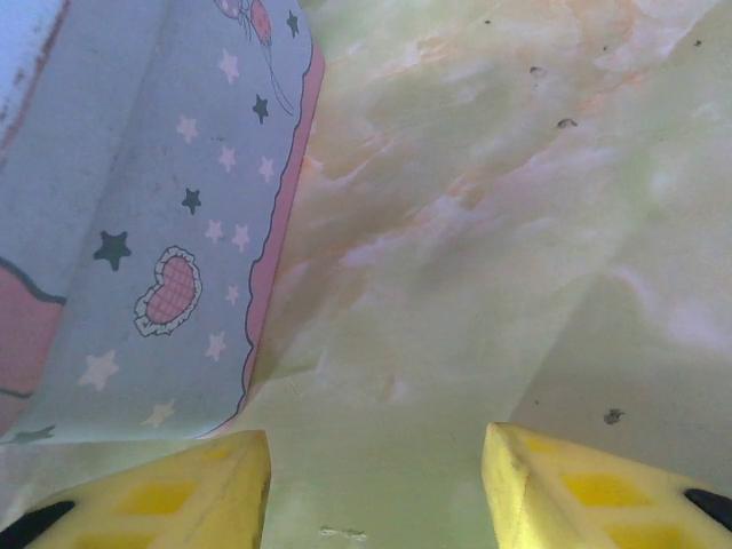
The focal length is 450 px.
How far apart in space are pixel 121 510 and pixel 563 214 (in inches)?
4.17

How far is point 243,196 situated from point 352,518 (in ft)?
0.256

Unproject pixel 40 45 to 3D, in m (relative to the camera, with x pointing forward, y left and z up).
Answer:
(0.057, 0.042, 0.030)

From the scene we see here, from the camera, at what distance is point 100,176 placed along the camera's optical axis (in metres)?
0.067

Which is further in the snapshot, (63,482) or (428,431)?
(63,482)

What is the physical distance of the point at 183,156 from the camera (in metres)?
0.086

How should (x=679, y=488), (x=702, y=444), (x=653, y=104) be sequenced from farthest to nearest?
(x=653, y=104) > (x=702, y=444) > (x=679, y=488)

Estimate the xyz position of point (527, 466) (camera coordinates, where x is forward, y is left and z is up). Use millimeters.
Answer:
(72, -26, -31)

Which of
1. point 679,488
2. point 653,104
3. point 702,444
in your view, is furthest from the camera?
point 653,104

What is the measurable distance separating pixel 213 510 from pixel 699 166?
0.122 m

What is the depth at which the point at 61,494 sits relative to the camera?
0.067 metres

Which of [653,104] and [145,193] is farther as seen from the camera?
[653,104]

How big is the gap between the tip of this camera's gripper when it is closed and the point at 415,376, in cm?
2.0

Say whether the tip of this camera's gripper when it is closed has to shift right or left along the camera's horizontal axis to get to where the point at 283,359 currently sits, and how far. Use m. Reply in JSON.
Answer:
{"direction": "left", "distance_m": 0.024}

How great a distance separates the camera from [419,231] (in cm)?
11.6

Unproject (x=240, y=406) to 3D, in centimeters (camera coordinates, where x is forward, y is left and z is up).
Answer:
(11.3, 3.3, -3.3)

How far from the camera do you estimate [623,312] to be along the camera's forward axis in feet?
0.319

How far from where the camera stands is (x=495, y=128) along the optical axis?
0.391 feet

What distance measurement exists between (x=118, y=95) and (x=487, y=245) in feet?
0.271

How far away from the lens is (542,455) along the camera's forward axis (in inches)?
2.95

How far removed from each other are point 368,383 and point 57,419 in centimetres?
6.3

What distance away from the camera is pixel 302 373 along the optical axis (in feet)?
0.371

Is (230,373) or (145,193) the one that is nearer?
(145,193)

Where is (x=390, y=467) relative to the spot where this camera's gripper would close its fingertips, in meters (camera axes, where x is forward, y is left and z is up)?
(0.008, -0.003, -0.007)

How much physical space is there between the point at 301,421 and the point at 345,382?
0.015 m

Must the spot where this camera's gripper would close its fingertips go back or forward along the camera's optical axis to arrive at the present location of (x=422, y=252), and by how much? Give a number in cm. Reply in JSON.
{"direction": "forward", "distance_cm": 2.1}

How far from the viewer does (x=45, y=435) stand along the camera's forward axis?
6.8cm
